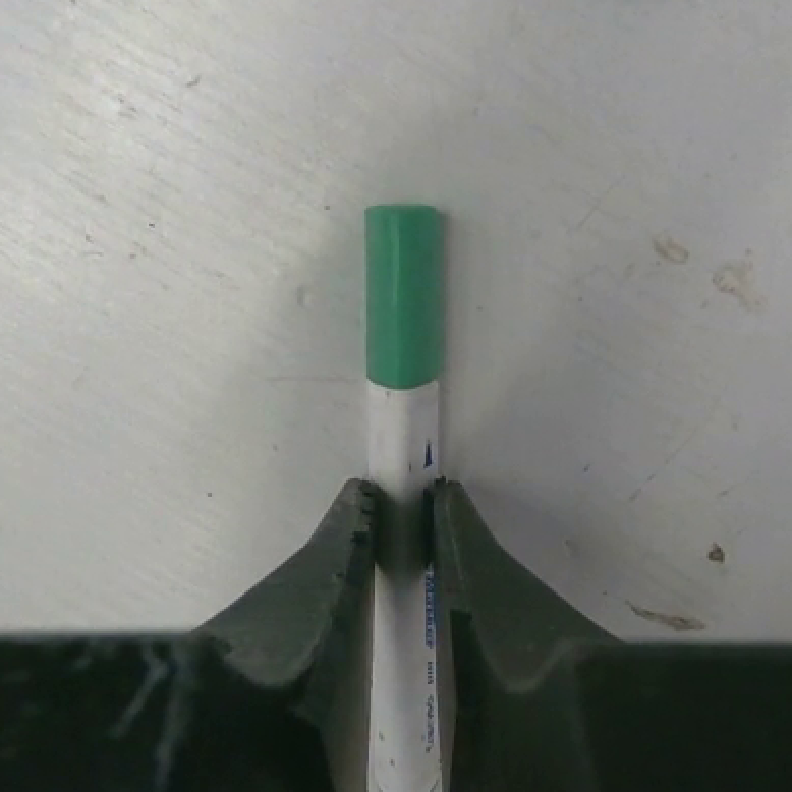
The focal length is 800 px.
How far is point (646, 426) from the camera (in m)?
0.147
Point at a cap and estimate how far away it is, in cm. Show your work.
Pixel: (404, 233)
Opposite edges: (404, 206), (404, 387)
Apparent span = 387 - 206 = 181 px
Real span ≈ 3.1 cm
Depth = focal length * real span / apparent span = 800 * 3.1 / 181 = 13.7 cm
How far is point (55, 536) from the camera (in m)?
0.156
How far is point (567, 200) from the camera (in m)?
0.137
